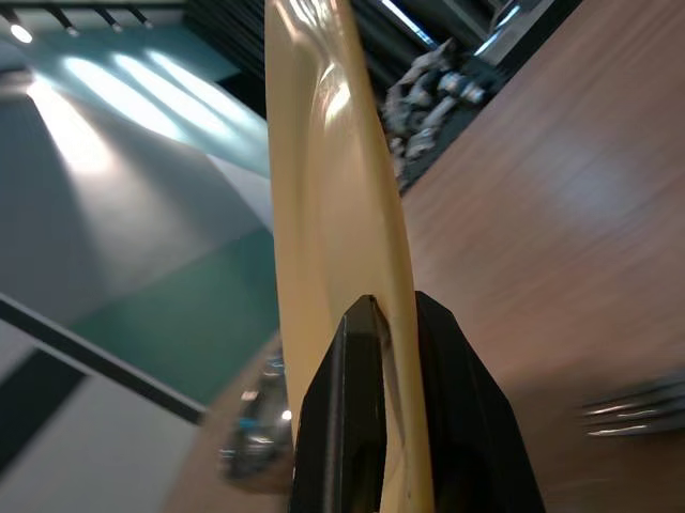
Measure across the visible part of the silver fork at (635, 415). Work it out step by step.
Actual size ≈ 1.9 cm
Edge pixels: (632, 386), (638, 434)
Size in the image = sqrt((638 - 632)^2 + (434 - 386)^2) = 48 px
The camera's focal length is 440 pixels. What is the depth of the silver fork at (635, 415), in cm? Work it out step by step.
Distance = focal length * actual size / size in the image = 440 * 1.9 / 48 = 17.4 cm
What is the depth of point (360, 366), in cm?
7.5
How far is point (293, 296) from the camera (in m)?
0.209
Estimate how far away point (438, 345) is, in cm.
7.8
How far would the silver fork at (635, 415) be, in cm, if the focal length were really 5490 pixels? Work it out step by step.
Distance = focal length * actual size / size in the image = 5490 * 1.9 / 48 = 217.3 cm
